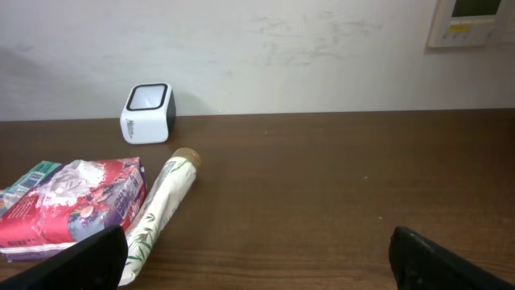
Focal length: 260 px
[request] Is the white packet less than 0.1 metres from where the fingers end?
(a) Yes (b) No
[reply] (b) No
